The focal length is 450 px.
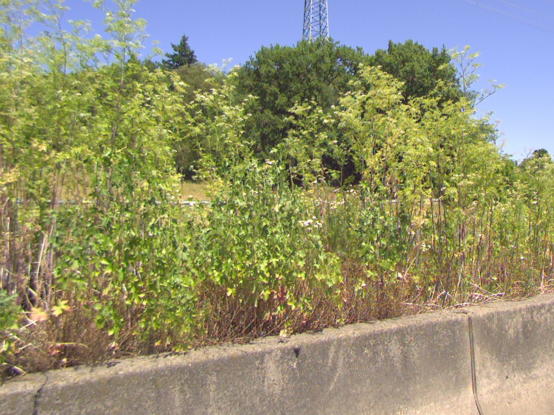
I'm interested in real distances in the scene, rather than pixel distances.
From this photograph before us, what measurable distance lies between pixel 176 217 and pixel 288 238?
2.17 feet

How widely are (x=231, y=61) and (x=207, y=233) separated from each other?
3.88 ft

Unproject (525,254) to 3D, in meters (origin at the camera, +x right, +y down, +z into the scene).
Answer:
(2.33, 0.43, 4.05)

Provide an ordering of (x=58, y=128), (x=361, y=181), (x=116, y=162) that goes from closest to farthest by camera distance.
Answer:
(x=116, y=162), (x=58, y=128), (x=361, y=181)

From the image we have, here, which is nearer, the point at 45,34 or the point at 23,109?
the point at 45,34

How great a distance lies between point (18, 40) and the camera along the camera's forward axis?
255 cm

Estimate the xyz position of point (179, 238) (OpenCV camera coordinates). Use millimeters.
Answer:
(-542, 165, 2529)

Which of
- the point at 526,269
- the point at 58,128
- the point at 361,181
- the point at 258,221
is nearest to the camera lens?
the point at 258,221

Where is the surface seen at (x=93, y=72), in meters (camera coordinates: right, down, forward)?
(-0.90, -0.65, 2.24)

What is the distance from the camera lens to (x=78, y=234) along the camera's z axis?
208 centimetres

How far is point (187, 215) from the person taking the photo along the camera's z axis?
2584 millimetres

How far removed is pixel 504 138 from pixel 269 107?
1947 inches

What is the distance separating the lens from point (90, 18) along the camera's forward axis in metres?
1.98

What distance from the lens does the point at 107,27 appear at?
2.06 metres

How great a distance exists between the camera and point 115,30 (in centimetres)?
215

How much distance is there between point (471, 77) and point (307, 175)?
1436mm

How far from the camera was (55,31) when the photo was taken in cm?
247

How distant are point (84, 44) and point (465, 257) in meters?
3.38

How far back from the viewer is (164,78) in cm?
251

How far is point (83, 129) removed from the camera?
2.16 meters

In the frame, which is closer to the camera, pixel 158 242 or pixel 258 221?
pixel 258 221

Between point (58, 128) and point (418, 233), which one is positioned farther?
point (418, 233)

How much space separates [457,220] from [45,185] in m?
2.54
